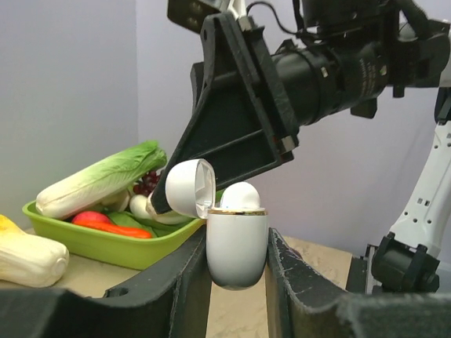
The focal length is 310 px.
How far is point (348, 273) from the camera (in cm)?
65.5
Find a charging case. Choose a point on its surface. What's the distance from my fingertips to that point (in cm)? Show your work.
Where the fingertips would meet: pixel (239, 237), depth ≈ 14.8 cm
Charging case: pixel (238, 229), depth ≈ 10.5 cm
Ahead = object depth − fingertip depth = 10.5 − 14.8 = -4.3 cm
Right of the fingertips ≈ 0.2 cm
Down from the fingertips ≈ -1.0 cm
Straight-line distance = √(ahead² + right² + down²) = √((-4.3)² + 0.2² + (-1.0)²) = 4.4 cm
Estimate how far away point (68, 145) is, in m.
0.750
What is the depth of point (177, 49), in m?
0.846
